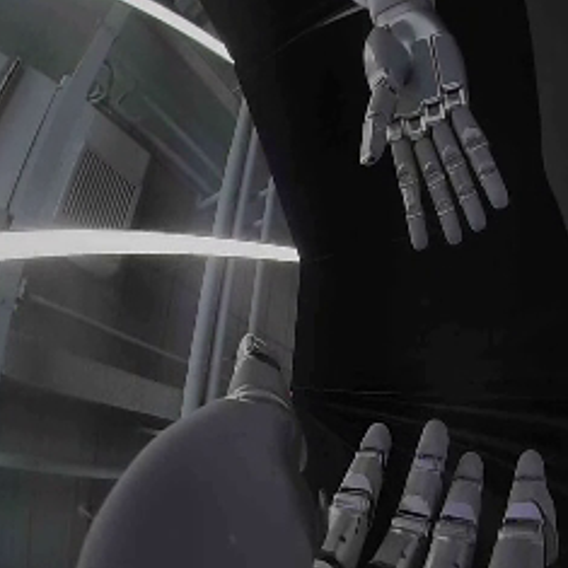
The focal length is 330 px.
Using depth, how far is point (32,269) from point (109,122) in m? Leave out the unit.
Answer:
1.12
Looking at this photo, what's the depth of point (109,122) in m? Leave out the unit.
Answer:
2.43
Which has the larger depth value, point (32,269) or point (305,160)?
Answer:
point (32,269)
